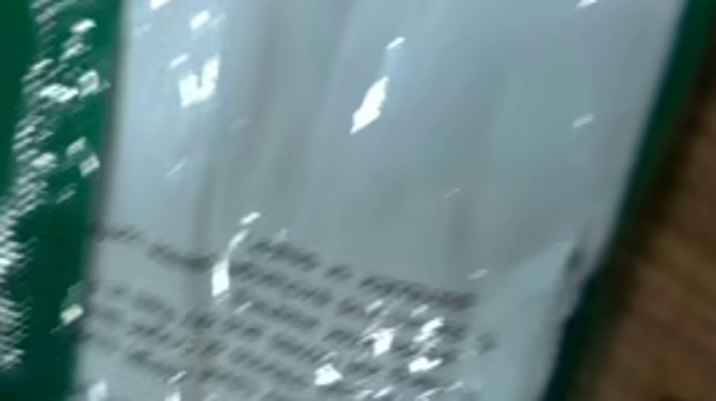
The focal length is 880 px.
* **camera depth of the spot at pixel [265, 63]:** 0.095 m
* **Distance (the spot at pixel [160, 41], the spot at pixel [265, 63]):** 0.012 m
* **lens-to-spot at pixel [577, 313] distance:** 0.100 m
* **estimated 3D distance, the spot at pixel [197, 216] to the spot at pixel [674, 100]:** 0.053 m
